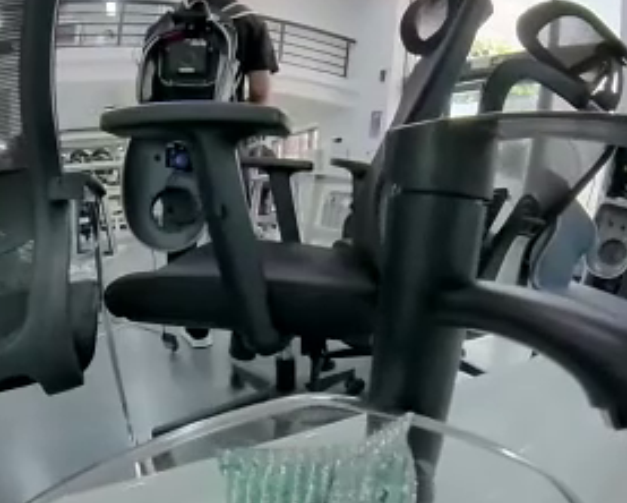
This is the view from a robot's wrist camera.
Distance from point [562, 236] to point [582, 288]?
a) 224 mm b) 135 mm c) 371 mm d) 81 mm
=> a)
How far away does point [340, 164] sit from the point where this was shot?
a) 516 mm b) 2136 mm c) 1050 mm
=> c)
Estimate the camera's range to point [569, 191].
a) 469 mm b) 1616 mm c) 870 mm
=> c)
Need the farther of point [562, 236] and point [600, 458] from the camera.
a) point [562, 236] b) point [600, 458]
=> a)
